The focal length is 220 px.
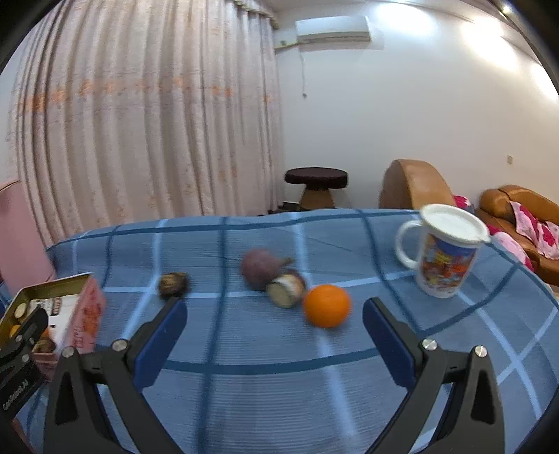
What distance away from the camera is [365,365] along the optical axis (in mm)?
151

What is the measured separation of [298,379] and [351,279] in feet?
0.50

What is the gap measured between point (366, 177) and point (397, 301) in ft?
7.48

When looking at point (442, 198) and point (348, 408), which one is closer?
point (348, 408)

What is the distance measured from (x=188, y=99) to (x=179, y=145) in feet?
1.14

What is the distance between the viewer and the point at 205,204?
145.2 centimetres

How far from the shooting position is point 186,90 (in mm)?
1056

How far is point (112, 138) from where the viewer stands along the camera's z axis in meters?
0.78

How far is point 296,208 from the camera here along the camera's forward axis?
8.261 ft

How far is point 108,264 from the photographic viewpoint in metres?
0.28

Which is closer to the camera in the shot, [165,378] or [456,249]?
[165,378]

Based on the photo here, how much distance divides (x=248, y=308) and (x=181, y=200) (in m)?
1.25

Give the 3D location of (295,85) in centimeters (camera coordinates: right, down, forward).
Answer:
(26.1, -175.6, 197.4)

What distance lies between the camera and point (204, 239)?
11.47 inches

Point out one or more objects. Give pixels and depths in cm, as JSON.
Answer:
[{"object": "purple fruit", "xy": [261, 268], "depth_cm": 23.4}, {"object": "dark fruit", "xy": [174, 285], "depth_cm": 23.6}, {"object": "blue checked cloth", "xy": [244, 349], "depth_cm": 18.0}]

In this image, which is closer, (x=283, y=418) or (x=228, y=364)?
(x=283, y=418)

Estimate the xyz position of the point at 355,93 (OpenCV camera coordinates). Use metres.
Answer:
(0.878, -1.554, 1.775)

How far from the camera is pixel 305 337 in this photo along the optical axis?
189mm
